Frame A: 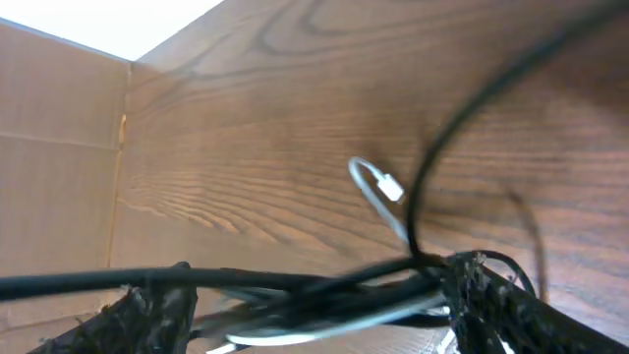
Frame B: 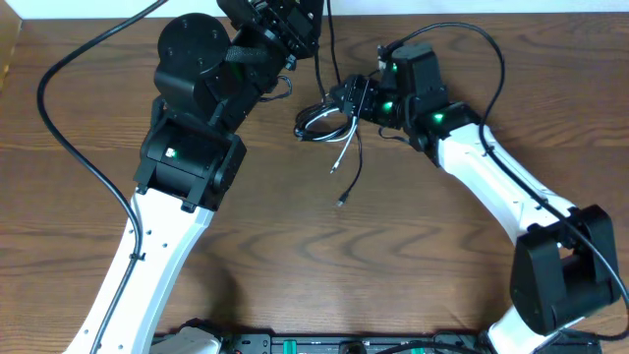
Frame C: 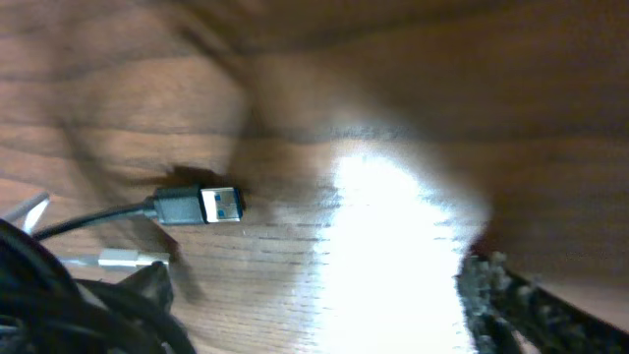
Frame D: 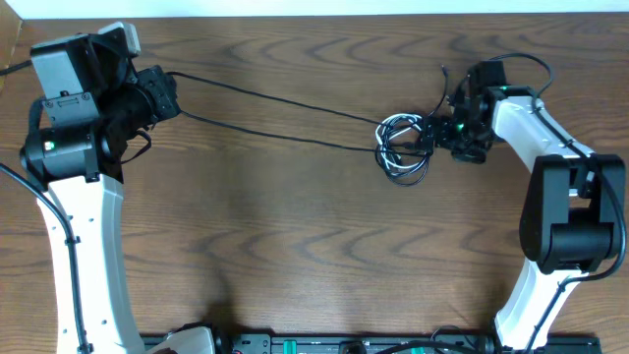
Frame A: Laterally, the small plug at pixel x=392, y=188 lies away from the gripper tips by 6.6 cm to the right.
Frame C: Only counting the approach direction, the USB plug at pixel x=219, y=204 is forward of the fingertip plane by 2.9 cm.
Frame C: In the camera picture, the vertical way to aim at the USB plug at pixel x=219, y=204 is up.
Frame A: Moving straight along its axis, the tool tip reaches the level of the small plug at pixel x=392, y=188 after 16.5 cm.
